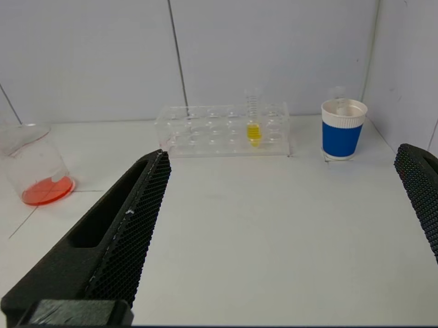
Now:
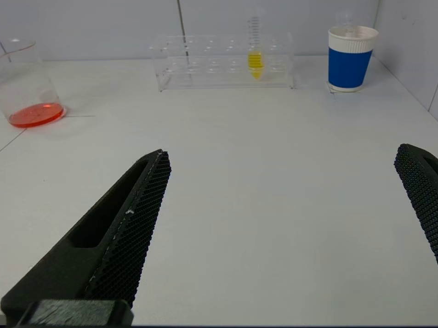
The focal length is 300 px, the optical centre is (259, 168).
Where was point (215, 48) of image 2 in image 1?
[216, 111]
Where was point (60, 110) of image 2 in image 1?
[70, 184]
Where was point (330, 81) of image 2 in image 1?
[324, 149]
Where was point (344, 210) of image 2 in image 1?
[339, 300]
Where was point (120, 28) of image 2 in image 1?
[126, 94]
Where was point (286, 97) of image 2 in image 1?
[283, 166]
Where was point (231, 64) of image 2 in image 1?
[231, 134]
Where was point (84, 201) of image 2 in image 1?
hidden
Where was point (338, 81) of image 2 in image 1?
[331, 150]
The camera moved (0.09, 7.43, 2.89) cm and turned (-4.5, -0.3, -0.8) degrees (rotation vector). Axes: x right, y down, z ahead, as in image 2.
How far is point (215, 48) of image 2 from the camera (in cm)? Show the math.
In image 1: (216, 111)
Lens distortion: small
Without the rotation = (216, 111) rotated by (4.5, 0.3, 0.8) degrees = (218, 86)
Shift in y = 86 - 48 = 38 px
Pixels from centre = 86 - 168 = -82 px
Depth = (focal length * move down - pixels from centre * move ahead) / shift = (300 * 7.43 - (-82) * 2.89) / 38 = (2229 - (-236.98)) / 38 = 2465.98 / 38 = 64.9 cm
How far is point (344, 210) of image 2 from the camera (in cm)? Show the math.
In image 1: (339, 300)
Lens distortion: small
Without the rotation = (339, 300) rotated by (4.5, 0.3, 0.8) degrees = (337, 274)
Shift in y = 274 - 210 = 64 px
Pixels from centre = 274 - 168 = 106 px
Depth = (focal length * move down - pixels from centre * move ahead) / shift = (300 * 7.43 - 106 * 2.89) / 64 = (2229 - 306.34) / 64 = 1922.66 / 64 = 30.0 cm
